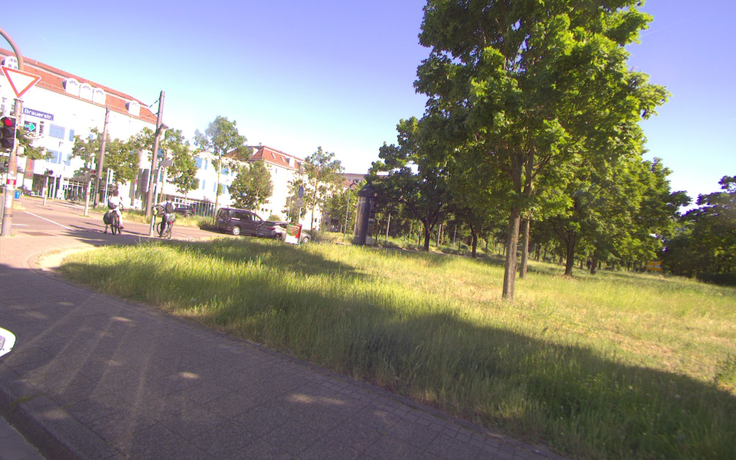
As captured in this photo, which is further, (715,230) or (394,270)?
(715,230)

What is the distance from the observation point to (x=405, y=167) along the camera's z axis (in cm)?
3093

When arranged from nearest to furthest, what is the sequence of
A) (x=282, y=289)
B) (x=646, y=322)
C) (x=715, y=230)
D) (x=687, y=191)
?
(x=282, y=289)
(x=646, y=322)
(x=715, y=230)
(x=687, y=191)

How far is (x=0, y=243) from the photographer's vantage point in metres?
9.35

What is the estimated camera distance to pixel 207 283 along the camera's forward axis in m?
6.33

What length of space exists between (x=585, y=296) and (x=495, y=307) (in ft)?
19.7

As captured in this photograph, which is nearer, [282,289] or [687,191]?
[282,289]

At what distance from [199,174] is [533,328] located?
218 ft

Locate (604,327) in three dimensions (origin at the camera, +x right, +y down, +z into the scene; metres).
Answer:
(5.10, 1.81, 8.20)

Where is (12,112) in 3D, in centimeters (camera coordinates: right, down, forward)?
(-4437, -1525, 4705)

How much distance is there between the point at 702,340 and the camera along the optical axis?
821 centimetres

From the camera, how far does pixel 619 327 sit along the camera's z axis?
918 centimetres

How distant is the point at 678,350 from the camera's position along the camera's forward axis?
7.14 m

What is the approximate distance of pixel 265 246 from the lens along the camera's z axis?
13624mm

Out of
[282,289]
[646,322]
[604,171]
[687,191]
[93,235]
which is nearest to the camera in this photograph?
[282,289]

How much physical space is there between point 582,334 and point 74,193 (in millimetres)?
72049

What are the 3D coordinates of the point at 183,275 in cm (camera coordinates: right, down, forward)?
(-307, 56, 625)

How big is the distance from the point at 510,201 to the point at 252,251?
8123 millimetres

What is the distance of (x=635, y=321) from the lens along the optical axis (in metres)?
9.95

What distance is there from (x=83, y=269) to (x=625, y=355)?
32.2 ft

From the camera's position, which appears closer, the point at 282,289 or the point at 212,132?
the point at 282,289

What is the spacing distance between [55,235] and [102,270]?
805 centimetres

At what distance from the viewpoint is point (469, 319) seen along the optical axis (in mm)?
6480
